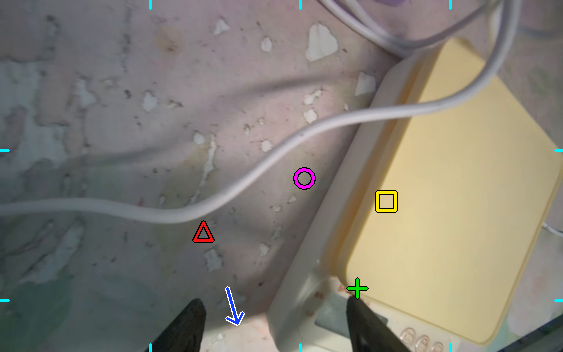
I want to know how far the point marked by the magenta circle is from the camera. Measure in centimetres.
Depth: 11.2 cm.
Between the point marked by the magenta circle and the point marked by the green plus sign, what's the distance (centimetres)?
My estimate is 5.8 cm.
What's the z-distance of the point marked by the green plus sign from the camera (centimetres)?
Looks like 9.4 cm.
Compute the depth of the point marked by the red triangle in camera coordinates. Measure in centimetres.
9.9 cm or so.
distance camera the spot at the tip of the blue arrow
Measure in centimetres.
Looks like 10.9 cm.
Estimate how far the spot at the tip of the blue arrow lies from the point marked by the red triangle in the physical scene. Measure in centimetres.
Around 5.2 cm.
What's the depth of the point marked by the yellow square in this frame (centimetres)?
Depth: 9.4 cm.
